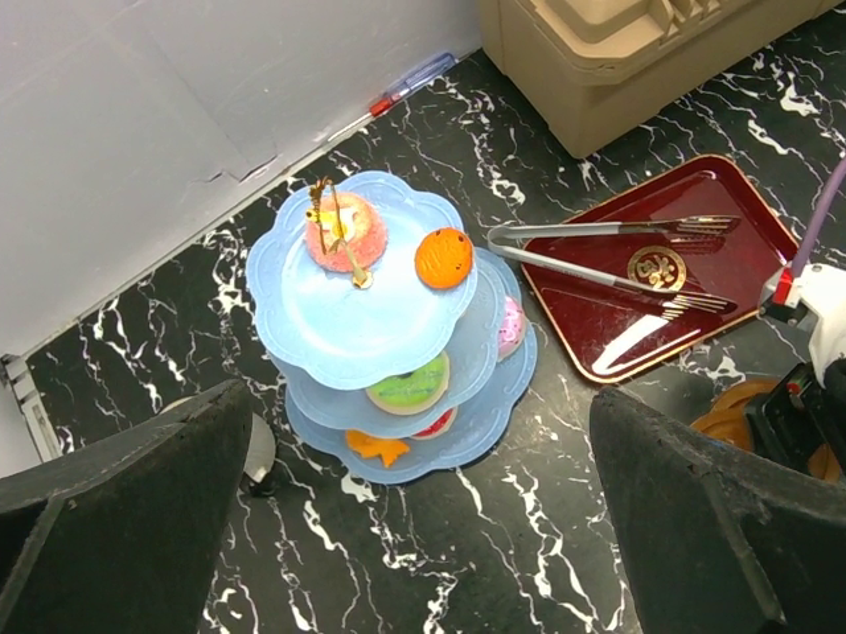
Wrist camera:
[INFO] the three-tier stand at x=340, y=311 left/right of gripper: left
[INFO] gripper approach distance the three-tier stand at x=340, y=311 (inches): 6.8
